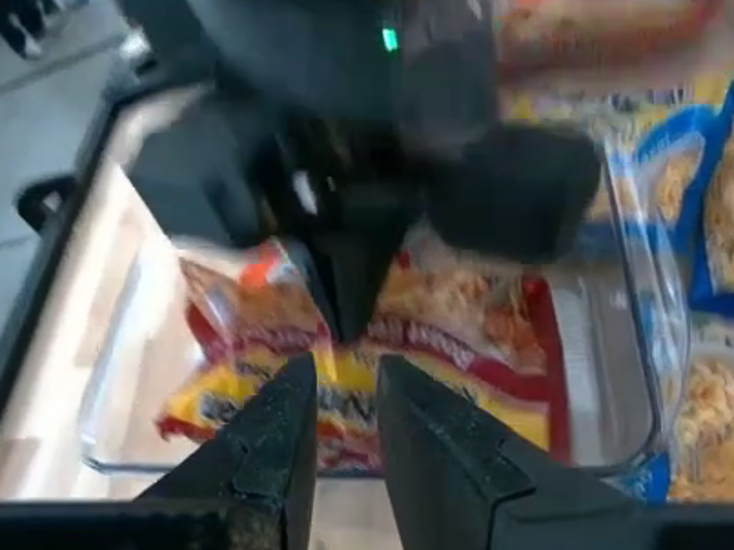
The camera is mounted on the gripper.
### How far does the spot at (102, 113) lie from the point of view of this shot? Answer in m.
0.625 m, roughly.

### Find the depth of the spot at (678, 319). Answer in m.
0.273 m or so.

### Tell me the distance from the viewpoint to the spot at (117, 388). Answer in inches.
Estimated at 15.9 in.

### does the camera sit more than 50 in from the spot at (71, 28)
Yes.

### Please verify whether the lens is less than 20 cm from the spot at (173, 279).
No.

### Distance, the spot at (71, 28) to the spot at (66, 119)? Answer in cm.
Looks like 107.9 cm.

